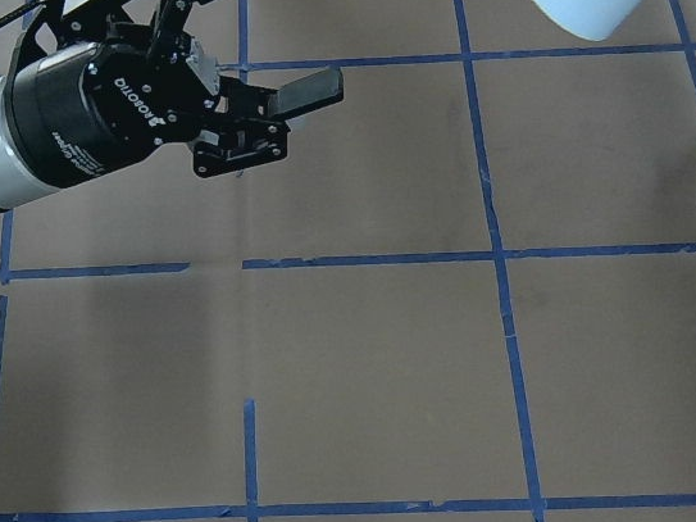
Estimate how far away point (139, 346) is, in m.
0.858
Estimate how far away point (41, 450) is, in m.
0.822
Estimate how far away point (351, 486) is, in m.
0.791
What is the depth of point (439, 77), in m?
0.958
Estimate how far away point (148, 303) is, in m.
0.873
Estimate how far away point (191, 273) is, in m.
0.883
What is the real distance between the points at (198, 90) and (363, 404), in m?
0.421
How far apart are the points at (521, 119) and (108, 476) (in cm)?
55.6
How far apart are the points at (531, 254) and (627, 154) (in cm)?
15.6
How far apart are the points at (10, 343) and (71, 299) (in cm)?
7.1
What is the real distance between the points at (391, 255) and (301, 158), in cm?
14.4
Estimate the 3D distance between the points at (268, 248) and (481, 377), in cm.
23.8
